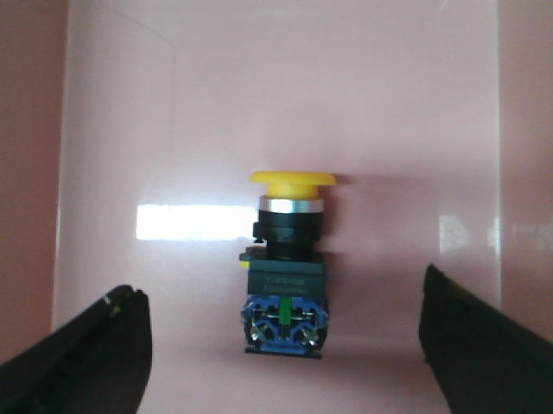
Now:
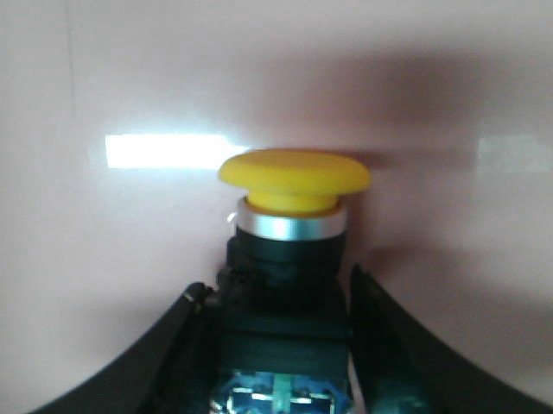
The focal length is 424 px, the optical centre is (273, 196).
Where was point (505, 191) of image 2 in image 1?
[423, 200]
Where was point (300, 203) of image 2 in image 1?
[296, 191]
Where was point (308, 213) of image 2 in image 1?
[301, 197]
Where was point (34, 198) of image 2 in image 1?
[141, 202]
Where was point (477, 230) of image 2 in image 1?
[408, 223]
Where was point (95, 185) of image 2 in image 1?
[178, 194]
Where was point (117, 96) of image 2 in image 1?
[196, 142]
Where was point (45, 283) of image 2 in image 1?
[141, 255]
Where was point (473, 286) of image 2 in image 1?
[408, 259]
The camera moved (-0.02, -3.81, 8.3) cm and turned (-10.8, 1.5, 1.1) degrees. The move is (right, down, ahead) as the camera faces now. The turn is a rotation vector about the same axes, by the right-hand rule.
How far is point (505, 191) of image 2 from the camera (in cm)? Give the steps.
Match in image 1: (423, 200)
Lens distortion: small
Without the rotation = (423, 200) rotated by (10.8, -1.5, -1.1) degrees = (412, 117)
Disparity in x = 412 − 505 = -93 px
Pixels from centre = 412 − 273 = 139 px
Depth = (focal length × move right − pixels from centre × move ahead) / disparity = (424 × (-0.02) − 139 × 8.3) / (-93) = (-8.48 − 1153.7) / (-93) = -1162.18 / (-93) = 12.5 cm
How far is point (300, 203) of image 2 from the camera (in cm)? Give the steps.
Match in image 1: (296, 191)
Lens distortion: small
Without the rotation = (296, 191) rotated by (10.8, -1.5, -1.1) degrees = (284, 110)
Disparity in y = 110 − 203 = -93 px
Pixels from centre = 110 − 196 = -86 px
Depth = (focal length × move down − pixels from centre × move ahead) / disparity = (424 × (-3.81) − (-86) × 8.3) / (-93) = (-1615.44 − (-713.8)) / (-93) = -901.64 / (-93) = 9.7 cm
